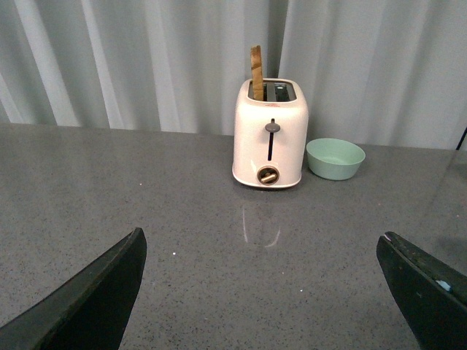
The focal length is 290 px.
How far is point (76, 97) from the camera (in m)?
0.780
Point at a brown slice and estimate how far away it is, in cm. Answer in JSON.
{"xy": [257, 65], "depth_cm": 52.0}
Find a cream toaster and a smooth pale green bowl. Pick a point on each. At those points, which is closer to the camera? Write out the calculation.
Cream toaster: at (270, 134), depth ≈ 48.2 cm
Smooth pale green bowl: at (328, 164), depth ≈ 57.1 cm
Comparison: 48.2 < 57.1
Closer to the camera: cream toaster
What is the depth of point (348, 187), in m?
0.578
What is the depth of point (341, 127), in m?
0.733
